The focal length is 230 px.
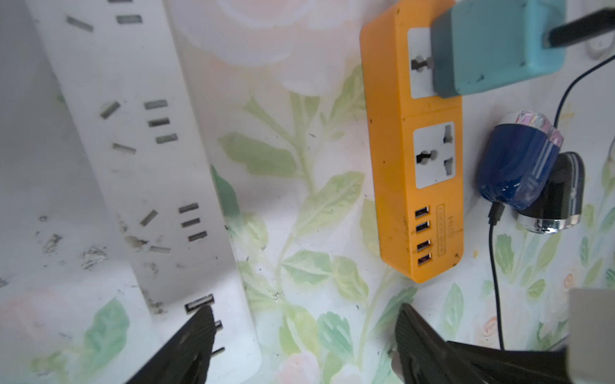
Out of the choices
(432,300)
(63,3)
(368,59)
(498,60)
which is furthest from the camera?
(432,300)

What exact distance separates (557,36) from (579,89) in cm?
25.4

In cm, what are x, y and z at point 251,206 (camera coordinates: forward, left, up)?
(13.9, 3.3, -0.8)

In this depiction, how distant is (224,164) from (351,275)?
0.12 m

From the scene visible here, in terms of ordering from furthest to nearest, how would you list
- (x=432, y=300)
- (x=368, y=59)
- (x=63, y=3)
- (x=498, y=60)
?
1. (x=432, y=300)
2. (x=368, y=59)
3. (x=498, y=60)
4. (x=63, y=3)

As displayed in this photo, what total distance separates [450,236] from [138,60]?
0.19 meters

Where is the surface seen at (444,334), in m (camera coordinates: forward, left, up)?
(0.229, -0.132, -0.129)

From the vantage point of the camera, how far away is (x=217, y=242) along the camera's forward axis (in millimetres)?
110

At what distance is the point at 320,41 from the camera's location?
0.450 feet

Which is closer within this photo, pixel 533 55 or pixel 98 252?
pixel 533 55

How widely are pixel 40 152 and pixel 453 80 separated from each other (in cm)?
19.8

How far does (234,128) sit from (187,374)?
101 millimetres

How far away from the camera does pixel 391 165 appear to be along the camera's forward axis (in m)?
0.15

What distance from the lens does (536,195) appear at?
0.19m

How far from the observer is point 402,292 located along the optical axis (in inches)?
7.78

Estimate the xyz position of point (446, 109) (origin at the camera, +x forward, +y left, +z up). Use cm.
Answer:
(14.3, -8.5, 4.8)

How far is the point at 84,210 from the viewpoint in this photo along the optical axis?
0.11m

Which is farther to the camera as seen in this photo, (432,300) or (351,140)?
(432,300)

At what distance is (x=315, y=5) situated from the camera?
13.3cm

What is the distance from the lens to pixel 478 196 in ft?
0.71

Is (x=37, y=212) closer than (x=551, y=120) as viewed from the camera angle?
Yes

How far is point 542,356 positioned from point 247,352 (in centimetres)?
16.3

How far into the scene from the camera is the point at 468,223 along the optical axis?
0.710ft
